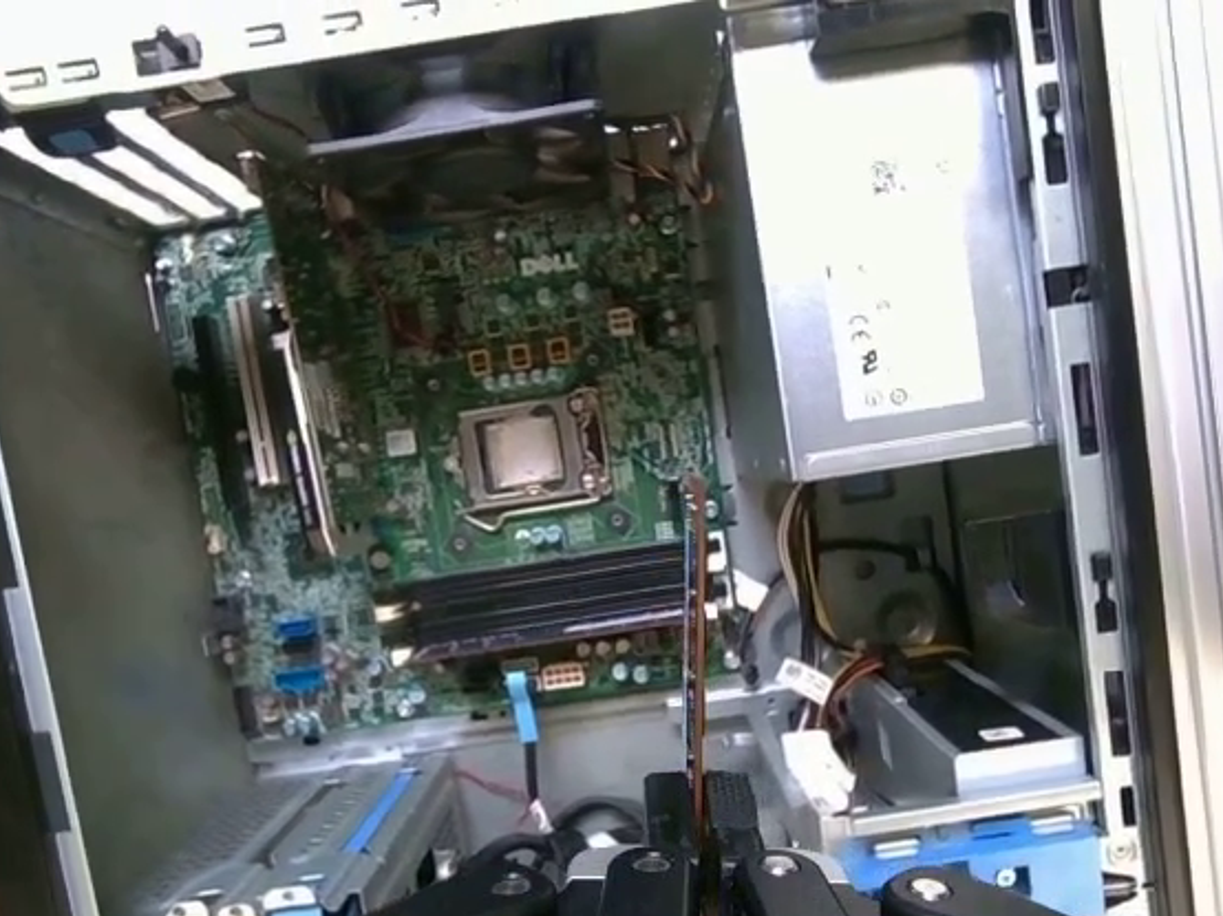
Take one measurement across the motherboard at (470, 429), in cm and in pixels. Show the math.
True span ≈ 24.2 cm
Edges: (195, 469), (706, 396)
Span in the image = √((706 - 195)² + (469 - 396)²) = 516 px
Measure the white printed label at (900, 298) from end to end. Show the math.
True span ≈ 7.4 cm
Edges: (885, 163), (913, 410)
Span in the image = √((913 - 885)² + (410 - 163)²) = 249 px
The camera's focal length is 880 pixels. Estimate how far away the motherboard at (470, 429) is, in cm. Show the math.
Distance from the camera = focal length × true span / span in the image = 880 × 24.2 / 516 = 41.3 cm
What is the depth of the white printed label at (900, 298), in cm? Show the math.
Distance from the camera = focal length × true span / span in the image = 880 × 7.4 / 249 = 26.2 cm
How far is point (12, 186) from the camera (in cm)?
31.4
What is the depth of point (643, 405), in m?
0.40
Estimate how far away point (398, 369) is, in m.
0.41
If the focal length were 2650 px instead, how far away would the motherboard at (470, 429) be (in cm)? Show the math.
Distance from the camera = focal length × true span / span in the image = 2650 × 24.2 / 516 = 124.3 cm
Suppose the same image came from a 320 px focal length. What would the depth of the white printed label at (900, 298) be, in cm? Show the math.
Distance from the camera = focal length × true span / span in the image = 320 × 7.4 / 249 = 9.5 cm
